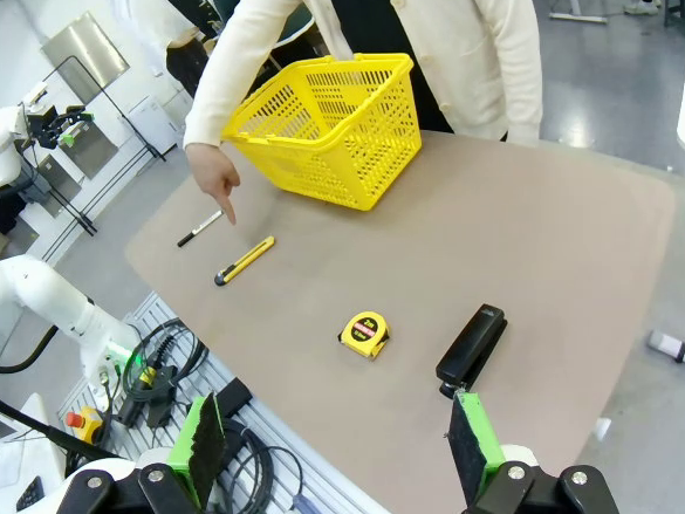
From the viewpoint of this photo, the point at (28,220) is 136.0 in away.
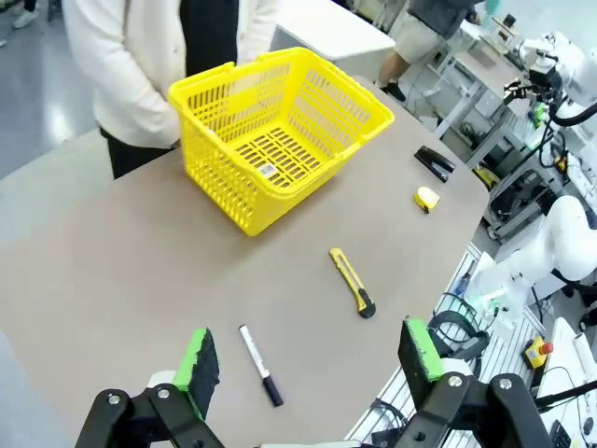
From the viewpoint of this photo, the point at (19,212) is 49.6 in away.
